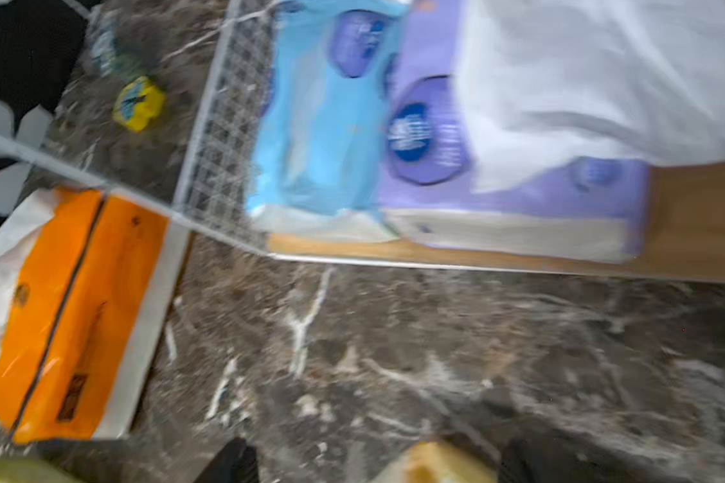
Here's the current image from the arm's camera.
Does the TCP fall short of the light blue tissue pack @ (320, 144) after 0.1 m along its heading? Return a boolean.
True
How far is the tissue sheet @ (603, 64) displaced sideways from the gripper fingers (metres)? Leave out the unit. Positive means right.
0.074
In the picture from the camera on the wrist, what's the up/down difference between the light blue tissue pack @ (320, 144) and the gripper's direction line (metres)? Leave out the unit. Positive means up.
0.013
